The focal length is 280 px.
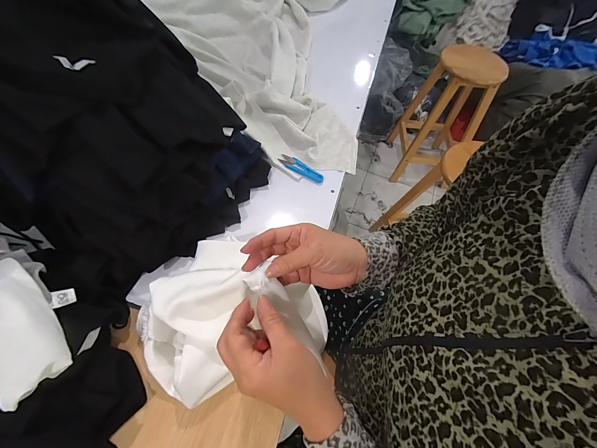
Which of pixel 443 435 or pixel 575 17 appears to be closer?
pixel 443 435

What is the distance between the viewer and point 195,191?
477mm

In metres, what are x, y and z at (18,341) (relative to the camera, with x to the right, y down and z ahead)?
(-0.327, 0.137, 0.328)

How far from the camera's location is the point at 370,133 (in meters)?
1.738

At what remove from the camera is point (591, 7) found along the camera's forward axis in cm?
162.0

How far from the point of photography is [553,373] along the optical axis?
170 millimetres

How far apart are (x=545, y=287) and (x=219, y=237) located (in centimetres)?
49.0

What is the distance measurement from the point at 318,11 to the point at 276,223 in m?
0.930

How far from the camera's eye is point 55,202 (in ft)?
1.474

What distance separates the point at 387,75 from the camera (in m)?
1.647

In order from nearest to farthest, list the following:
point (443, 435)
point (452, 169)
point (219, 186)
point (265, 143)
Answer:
point (443, 435)
point (219, 186)
point (265, 143)
point (452, 169)

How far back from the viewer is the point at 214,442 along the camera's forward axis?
1.312 feet

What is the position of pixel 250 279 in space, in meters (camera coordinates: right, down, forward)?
(-0.051, 0.060, 0.301)

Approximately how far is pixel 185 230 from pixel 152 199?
0.085 metres

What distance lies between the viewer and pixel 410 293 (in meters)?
0.296

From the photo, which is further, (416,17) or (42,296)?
(416,17)

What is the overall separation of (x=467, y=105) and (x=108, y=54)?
5.790 ft

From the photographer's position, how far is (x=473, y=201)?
0.303 meters

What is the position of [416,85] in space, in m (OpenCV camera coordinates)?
(0.712, -0.837, 1.703)

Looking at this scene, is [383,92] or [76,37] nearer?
[76,37]

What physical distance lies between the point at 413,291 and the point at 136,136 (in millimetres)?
438

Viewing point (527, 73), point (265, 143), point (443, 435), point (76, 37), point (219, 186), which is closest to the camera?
point (443, 435)

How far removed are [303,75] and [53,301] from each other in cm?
76.0
